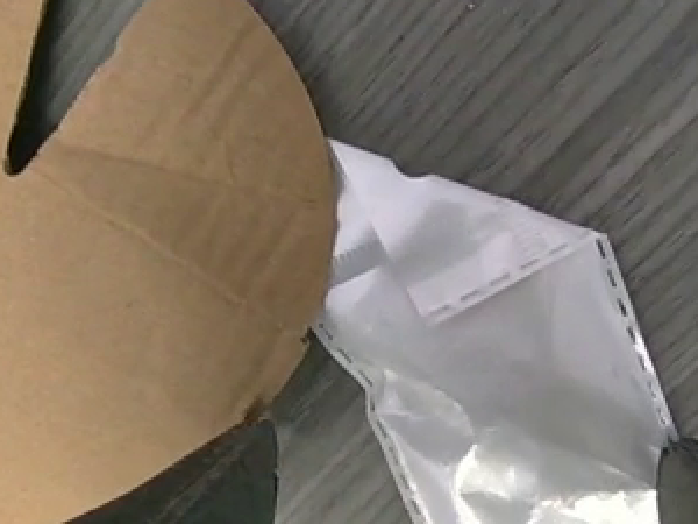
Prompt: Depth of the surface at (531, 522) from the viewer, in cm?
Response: Approximately 15.2 cm.

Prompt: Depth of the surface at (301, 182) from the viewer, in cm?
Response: Approximately 14.6 cm.

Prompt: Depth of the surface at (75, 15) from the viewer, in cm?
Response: Approximately 15.0 cm.

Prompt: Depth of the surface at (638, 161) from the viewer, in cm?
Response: Approximately 13.6 cm.

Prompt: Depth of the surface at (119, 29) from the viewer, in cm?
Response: Approximately 14.9 cm.

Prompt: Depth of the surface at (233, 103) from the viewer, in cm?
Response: Approximately 14.5 cm.

